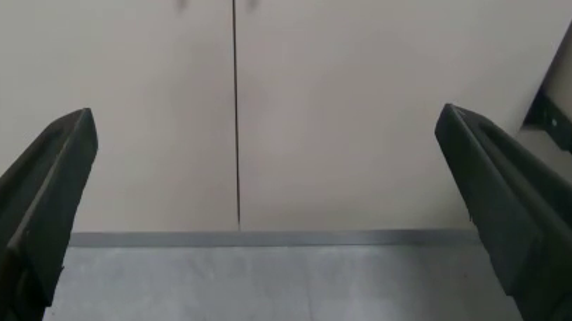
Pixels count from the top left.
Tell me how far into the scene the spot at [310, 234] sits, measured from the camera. 93.2 cm
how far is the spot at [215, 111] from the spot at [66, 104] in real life 20.6 cm
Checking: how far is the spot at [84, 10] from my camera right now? 51.5 cm
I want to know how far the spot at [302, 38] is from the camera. 57.5 cm
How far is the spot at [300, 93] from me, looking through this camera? 63.3 cm
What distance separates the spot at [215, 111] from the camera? 64.0 cm
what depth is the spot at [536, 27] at 59.5 cm
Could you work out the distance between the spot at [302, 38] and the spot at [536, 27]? 29.1 cm
